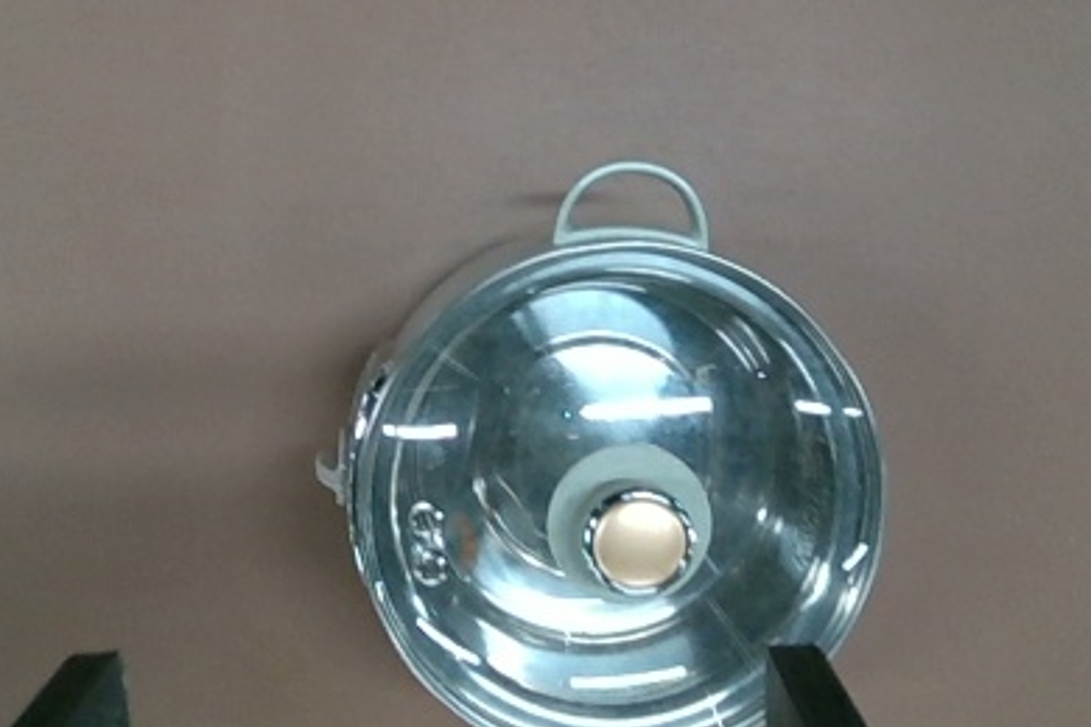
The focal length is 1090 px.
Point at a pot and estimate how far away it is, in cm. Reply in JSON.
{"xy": [608, 476], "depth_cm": 45.5}
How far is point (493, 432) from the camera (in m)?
0.585
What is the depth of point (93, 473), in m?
0.605
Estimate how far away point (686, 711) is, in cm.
51.7
